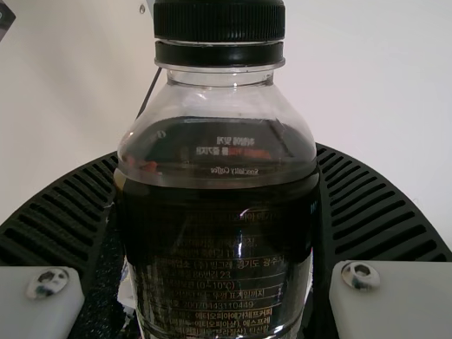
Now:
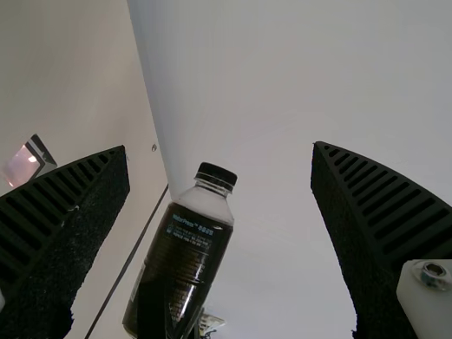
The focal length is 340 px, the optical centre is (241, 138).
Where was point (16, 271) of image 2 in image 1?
on the gripper
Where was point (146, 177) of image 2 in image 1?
[135, 46]
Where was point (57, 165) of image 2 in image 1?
[15, 18]
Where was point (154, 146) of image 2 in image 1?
[142, 8]
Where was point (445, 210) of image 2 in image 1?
on the gripper
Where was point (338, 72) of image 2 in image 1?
out of view
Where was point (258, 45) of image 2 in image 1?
out of view
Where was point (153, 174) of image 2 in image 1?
[143, 44]
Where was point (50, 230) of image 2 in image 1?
on the gripper
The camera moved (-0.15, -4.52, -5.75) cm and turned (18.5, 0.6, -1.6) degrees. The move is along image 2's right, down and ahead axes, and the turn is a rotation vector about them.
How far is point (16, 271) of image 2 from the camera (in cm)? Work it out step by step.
Same point in image 1: it moves with the camera, so can't triangulate
Estimated depth ≈ 6.9 cm
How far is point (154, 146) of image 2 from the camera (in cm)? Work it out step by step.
Same point in image 1: (142, 8)
Lens distortion: small
Corrected for the turn = (142, 8) rotated by (-18.5, -0.6, 1.6) degrees = (147, 121)
Disparity in y = 121 - 146 = -25 px
Pixels from centre = 121 - 138 = -17 px
Depth = (focal length × move down - pixels from centre × move ahead) / disparity = (340 × (-4.52) - (-17) × (-5.75)) / (-25) = (-1536.8 - 97.75) / (-25) = -1634.55 / (-25) = 65.4 cm
